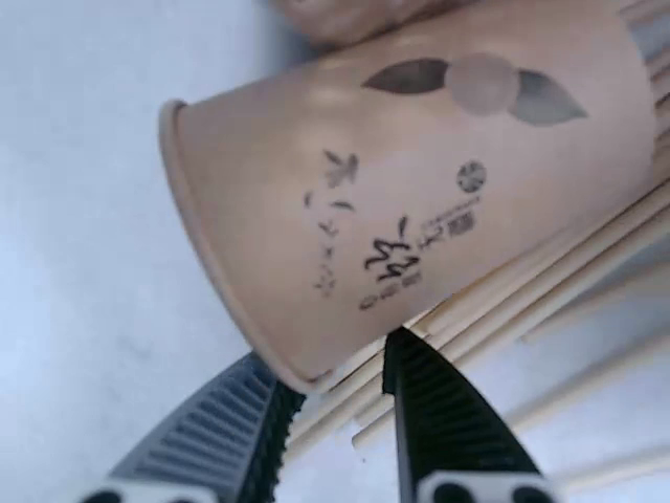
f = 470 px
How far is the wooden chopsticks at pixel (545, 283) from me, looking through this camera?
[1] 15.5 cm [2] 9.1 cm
[1] 15.5 cm
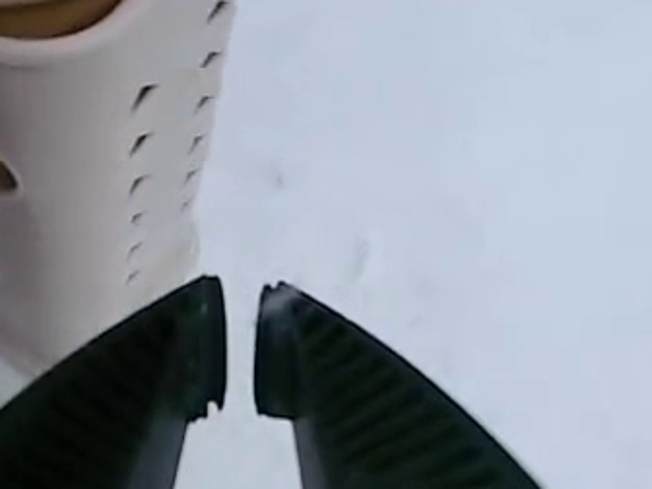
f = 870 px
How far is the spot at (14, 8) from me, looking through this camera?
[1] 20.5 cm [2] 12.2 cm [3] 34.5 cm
[2] 12.2 cm
